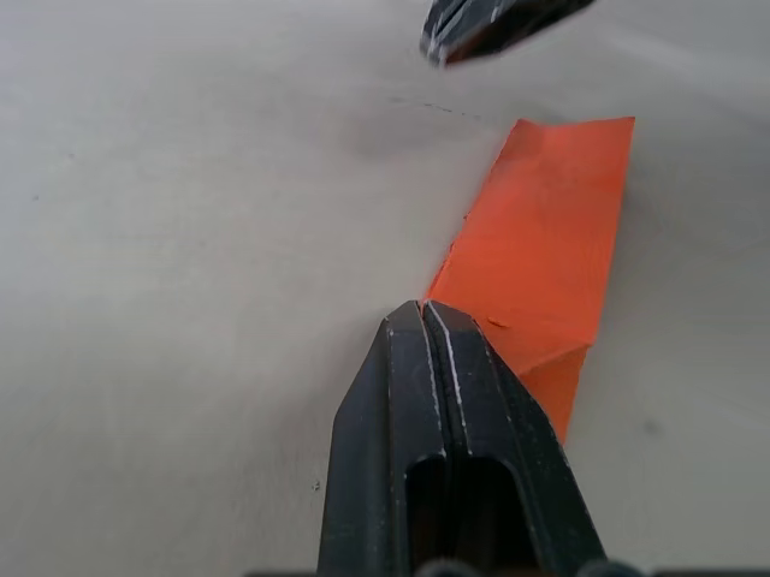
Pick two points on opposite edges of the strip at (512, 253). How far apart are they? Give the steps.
Real size ≈ 3.7 cm
Opposite edges: (456, 236), (606, 282)
Size in the image = √((606 − 456)² + (282 − 236)²) = 157 px
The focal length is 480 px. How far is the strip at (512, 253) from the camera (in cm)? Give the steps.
Depth = focal length × real size ÷ size in the image = 480 × 3.7 ÷ 157 = 11.3 cm
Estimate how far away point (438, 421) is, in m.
0.061
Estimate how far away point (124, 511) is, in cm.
7.9
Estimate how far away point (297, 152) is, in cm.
13.7
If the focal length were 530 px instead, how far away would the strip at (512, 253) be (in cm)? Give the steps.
Depth = focal length × real size ÷ size in the image = 530 × 3.7 ÷ 157 = 12.5 cm
